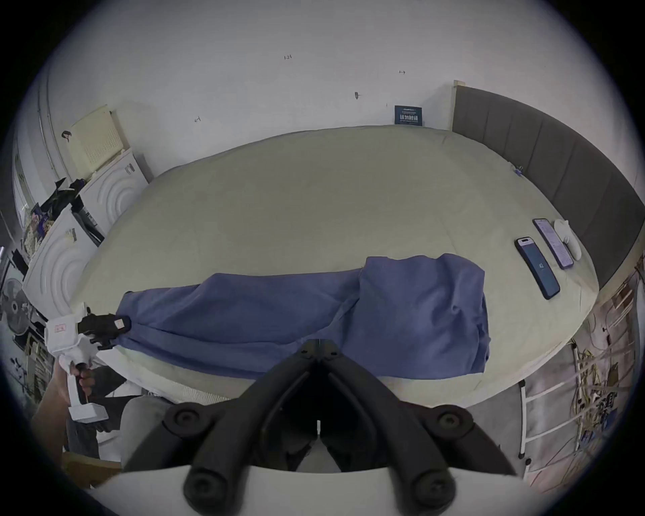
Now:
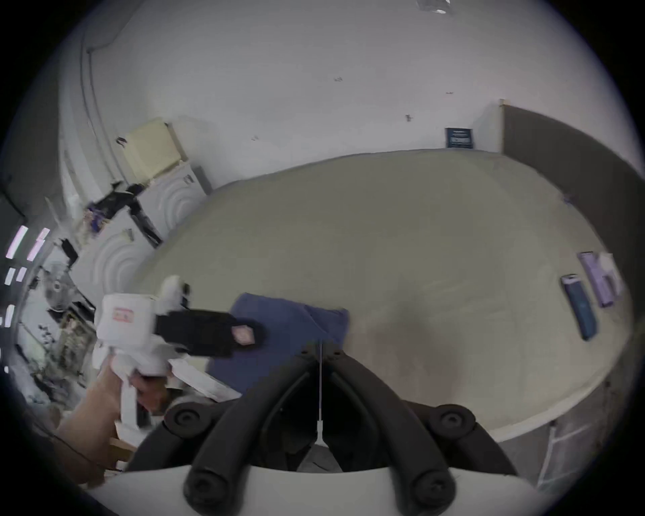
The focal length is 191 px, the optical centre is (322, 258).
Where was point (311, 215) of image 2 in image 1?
[250, 189]
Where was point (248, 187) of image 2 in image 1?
[189, 171]
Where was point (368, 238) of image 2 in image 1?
[307, 205]
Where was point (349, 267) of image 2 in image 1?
[287, 236]
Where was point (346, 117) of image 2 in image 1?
[292, 94]
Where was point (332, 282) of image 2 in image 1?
[268, 253]
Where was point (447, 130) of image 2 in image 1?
[397, 108]
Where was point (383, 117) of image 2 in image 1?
[330, 94]
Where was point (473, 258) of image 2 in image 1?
[421, 219]
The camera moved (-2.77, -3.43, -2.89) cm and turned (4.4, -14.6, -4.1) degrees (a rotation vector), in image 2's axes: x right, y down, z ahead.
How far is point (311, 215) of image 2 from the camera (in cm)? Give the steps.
Same point in image 1: (250, 189)
Lens distortion: too large to triangulate
Estimated depth ≈ 58.1 cm
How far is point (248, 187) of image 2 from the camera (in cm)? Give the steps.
Same point in image 1: (189, 171)
Lens distortion: too large to triangulate
Estimated depth ≈ 107.5 cm
